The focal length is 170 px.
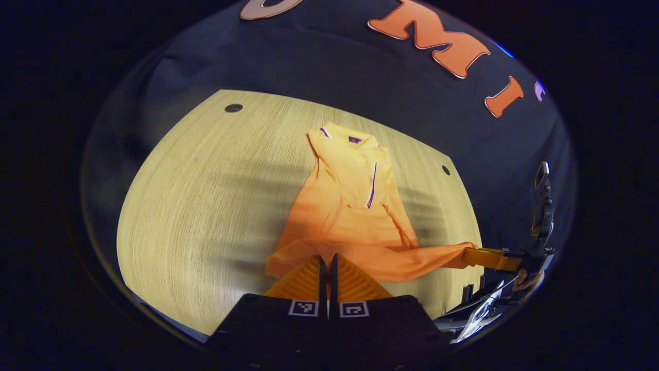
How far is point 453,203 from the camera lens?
46.1 cm

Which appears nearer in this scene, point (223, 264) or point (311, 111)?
point (223, 264)

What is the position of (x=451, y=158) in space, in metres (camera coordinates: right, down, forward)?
(0.627, -0.184, 0.673)

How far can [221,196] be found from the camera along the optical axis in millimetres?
250

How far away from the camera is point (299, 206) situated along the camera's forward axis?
0.943ft

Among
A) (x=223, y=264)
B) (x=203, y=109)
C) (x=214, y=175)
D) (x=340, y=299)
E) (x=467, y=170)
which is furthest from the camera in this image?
(x=467, y=170)

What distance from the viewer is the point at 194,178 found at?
245 millimetres

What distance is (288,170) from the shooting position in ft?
1.083

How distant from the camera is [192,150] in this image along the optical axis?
0.275m

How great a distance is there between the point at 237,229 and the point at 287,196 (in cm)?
11.4

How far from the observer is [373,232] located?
0.304 m

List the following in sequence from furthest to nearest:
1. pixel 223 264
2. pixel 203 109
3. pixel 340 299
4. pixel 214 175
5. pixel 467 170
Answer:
pixel 467 170 → pixel 203 109 → pixel 214 175 → pixel 223 264 → pixel 340 299

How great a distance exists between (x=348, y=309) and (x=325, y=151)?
36.5 centimetres

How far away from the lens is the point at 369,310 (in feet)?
0.193

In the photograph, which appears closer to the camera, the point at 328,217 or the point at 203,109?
the point at 328,217

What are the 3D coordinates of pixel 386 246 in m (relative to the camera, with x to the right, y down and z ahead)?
(0.111, 0.126, 0.294)

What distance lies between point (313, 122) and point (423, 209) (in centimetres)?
42.3

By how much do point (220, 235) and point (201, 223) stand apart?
0.145 feet

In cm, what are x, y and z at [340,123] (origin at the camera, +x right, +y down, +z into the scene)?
(3.3, -24.4, 49.4)

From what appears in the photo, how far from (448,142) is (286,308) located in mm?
819

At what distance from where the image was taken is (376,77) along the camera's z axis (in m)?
0.355

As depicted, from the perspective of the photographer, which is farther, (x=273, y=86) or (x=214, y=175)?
(x=273, y=86)
